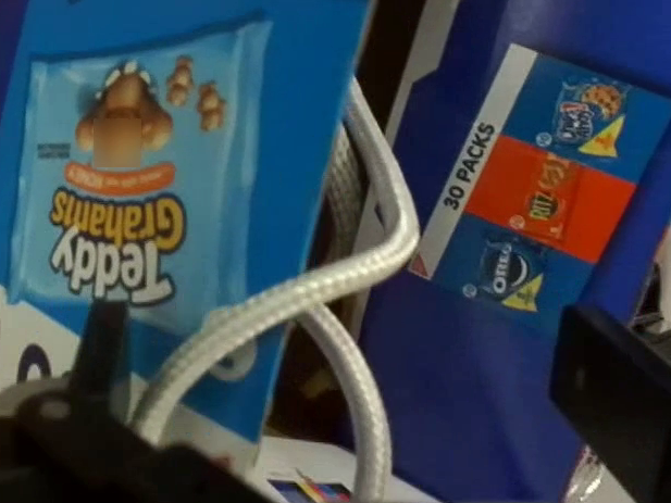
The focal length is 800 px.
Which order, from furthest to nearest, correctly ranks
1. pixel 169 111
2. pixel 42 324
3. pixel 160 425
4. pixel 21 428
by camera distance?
pixel 42 324 → pixel 169 111 → pixel 160 425 → pixel 21 428

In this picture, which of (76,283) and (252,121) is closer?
(252,121)

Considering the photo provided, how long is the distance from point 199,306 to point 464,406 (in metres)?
0.147

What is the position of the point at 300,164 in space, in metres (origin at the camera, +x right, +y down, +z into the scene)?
(-0.007, -0.016, 0.146)

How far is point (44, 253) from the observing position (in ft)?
0.626

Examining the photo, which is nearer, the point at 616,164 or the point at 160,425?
the point at 160,425

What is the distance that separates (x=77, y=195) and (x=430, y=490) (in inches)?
6.76

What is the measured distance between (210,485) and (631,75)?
0.646 ft

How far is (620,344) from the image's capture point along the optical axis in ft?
0.491

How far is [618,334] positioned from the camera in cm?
15.3

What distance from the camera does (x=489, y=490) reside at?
283 millimetres

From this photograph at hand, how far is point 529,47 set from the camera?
0.252 metres

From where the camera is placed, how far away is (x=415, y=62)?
26.8cm

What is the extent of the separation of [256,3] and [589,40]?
0.127 metres

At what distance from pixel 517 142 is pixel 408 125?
0.114ft

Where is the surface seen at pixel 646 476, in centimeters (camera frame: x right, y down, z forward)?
(5.0, 3.7, 14.3)

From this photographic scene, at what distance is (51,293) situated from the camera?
187 mm

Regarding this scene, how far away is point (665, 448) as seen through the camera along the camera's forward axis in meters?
0.138

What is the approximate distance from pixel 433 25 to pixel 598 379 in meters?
0.146

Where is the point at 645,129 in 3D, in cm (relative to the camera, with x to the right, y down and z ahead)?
(8.7, -3.5, 24.7)

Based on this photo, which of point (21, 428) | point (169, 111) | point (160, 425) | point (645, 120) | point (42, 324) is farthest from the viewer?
point (645, 120)

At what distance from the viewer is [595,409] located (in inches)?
6.18

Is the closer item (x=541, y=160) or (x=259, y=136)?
(x=259, y=136)
